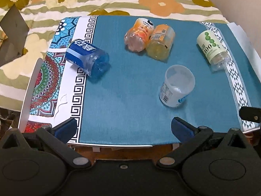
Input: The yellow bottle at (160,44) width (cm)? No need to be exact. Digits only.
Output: 6
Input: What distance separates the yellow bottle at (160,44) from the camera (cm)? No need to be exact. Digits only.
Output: 32
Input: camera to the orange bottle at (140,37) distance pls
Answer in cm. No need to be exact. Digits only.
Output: 33
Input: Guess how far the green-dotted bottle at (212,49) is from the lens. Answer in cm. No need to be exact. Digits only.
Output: 33
